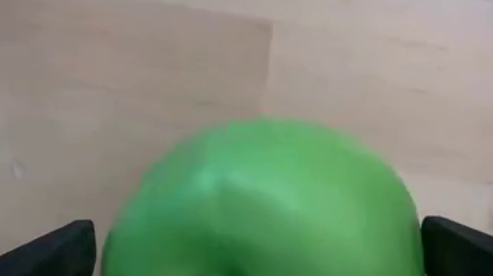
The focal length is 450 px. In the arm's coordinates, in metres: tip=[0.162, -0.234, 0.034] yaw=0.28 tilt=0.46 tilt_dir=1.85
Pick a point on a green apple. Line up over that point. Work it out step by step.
Green apple: pixel (264, 271)
Where the gripper would land: (270, 241)
Offset right in the image ≈ -0.003 m
Offset up in the image ≈ -0.003 m
Image right, in the arm's axes = (cos(yaw), sin(yaw)) = (cos(0.28), sin(0.28)) = (0.961, 0.276)
Image up, in the arm's axes = (-sin(yaw), cos(yaw)) = (-0.276, 0.961)
Move = offset right × image right + offset up × image up = -0.003 × (0.961, 0.276) + (-0.003) × (-0.276, 0.961) = (-0.002, -0.004) m
Target = tip + move = (0.162, -0.234) + (-0.002, -0.004) = (0.160, -0.238) m
Length of the move = √((-0.002)² + (-0.004)²) = 0.004 m
Lined up to begin with (within 0.02 m)? 0.004 < 0.02, so yes
